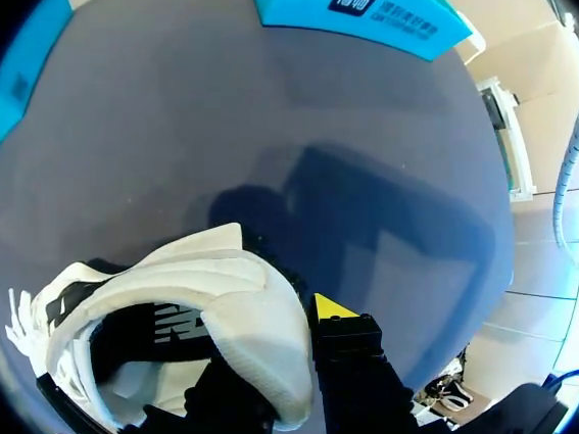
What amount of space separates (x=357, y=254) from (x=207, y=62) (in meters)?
0.269

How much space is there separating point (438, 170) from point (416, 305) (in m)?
0.205

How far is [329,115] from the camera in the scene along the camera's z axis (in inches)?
8.50

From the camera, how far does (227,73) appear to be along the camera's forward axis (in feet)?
0.611

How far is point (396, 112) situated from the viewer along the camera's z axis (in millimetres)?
247

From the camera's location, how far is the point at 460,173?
288mm

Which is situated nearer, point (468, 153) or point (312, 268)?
point (312, 268)

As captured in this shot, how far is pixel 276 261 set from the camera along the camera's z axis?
19.0 cm

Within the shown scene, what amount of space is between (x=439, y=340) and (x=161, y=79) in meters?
0.551

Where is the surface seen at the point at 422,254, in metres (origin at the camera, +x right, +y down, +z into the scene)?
(0.178, 0.051, 0.247)

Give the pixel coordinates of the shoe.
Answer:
[240, 292]

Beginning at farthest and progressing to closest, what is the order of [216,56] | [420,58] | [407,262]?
[420,58] → [407,262] → [216,56]

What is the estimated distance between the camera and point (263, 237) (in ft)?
0.629

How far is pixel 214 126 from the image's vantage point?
0.182m

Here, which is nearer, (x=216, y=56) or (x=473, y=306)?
(x=216, y=56)

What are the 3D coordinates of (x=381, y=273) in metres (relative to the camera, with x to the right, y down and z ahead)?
(0.105, 0.065, 0.225)

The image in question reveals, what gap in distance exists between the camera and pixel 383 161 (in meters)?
0.234

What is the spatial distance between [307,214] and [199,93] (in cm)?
16.6
